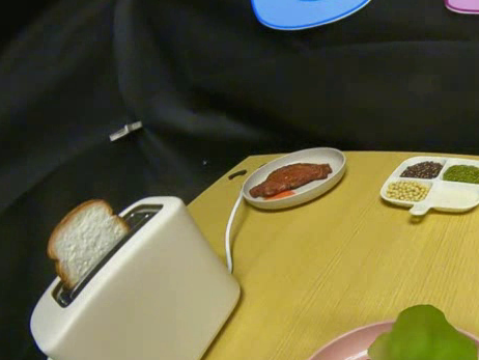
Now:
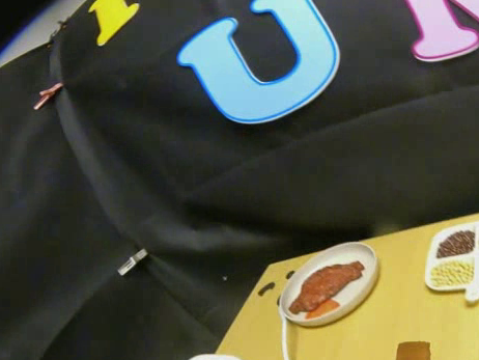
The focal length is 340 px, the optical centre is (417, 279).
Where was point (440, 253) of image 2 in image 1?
[404, 173]
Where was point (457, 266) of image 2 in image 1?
[414, 186]
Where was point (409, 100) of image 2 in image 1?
[425, 39]
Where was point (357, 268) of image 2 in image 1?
[324, 169]
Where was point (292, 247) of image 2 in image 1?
[276, 146]
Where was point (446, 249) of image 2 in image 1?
[411, 172]
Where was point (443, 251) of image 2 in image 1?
[407, 173]
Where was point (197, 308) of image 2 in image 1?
[168, 183]
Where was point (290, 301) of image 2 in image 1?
[253, 185]
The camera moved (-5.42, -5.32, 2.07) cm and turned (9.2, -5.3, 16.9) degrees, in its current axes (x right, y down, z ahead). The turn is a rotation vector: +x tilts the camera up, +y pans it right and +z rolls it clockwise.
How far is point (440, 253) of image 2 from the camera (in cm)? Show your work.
Same point in image 1: (404, 173)
Lens distortion: too large to triangulate
Depth ≈ 56.1 cm
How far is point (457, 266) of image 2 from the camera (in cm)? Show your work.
Same point in image 1: (414, 186)
Lens distortion: too large to triangulate
Depth ≈ 51.3 cm
